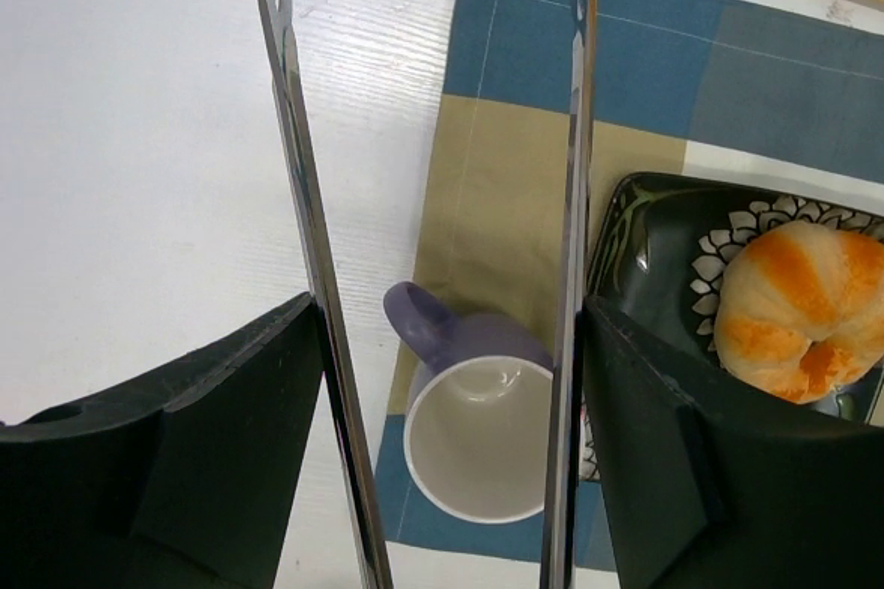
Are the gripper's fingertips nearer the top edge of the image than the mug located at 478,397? yes
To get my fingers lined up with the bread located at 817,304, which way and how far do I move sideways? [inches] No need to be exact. 7 in right
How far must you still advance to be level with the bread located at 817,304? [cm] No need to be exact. 8 cm
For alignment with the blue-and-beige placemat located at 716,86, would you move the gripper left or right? right
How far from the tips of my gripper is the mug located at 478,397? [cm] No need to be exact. 22 cm
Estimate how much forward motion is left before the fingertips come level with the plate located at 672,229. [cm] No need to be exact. 14 cm
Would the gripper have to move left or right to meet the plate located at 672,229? right
